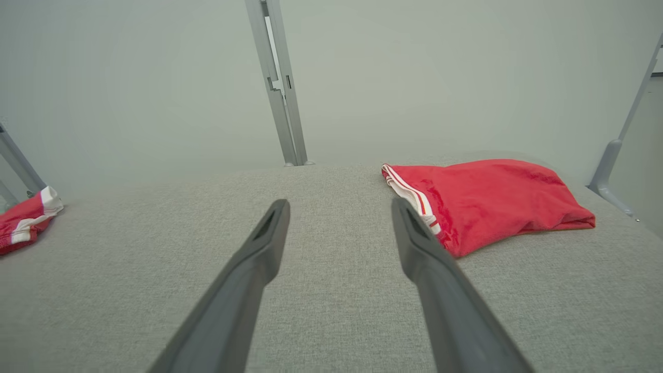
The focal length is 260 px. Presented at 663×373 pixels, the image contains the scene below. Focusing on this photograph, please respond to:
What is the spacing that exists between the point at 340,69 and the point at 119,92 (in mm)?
664

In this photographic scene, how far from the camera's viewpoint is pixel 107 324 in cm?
24.7

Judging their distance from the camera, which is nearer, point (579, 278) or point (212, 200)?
point (579, 278)

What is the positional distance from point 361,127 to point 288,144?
0.769 ft

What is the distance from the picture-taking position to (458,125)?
2.432ft

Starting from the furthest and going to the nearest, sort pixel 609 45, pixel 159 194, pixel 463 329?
1. pixel 609 45
2. pixel 159 194
3. pixel 463 329

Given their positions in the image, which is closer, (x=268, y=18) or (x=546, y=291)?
(x=546, y=291)

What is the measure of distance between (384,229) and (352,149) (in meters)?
0.514

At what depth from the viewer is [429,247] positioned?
0.083m

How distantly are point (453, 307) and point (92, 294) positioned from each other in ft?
1.257

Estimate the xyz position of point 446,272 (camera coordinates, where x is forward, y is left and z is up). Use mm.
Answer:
(75, -34, -26)

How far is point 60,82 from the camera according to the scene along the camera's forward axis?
2.385ft

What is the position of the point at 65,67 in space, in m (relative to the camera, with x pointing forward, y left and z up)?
(0.706, 0.786, 0.351)

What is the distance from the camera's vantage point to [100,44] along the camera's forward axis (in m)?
0.672

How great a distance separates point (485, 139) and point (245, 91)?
72.0 cm

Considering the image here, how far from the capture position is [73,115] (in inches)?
30.79

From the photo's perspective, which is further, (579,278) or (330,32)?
(330,32)

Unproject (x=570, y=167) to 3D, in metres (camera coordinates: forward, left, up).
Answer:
(0.786, -0.757, 0.062)

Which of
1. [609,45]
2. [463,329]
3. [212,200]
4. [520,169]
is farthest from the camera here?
[609,45]

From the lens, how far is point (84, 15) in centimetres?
63.4

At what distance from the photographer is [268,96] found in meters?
0.730

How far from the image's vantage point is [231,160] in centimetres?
84.3

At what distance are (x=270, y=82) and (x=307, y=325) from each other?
65.4 cm
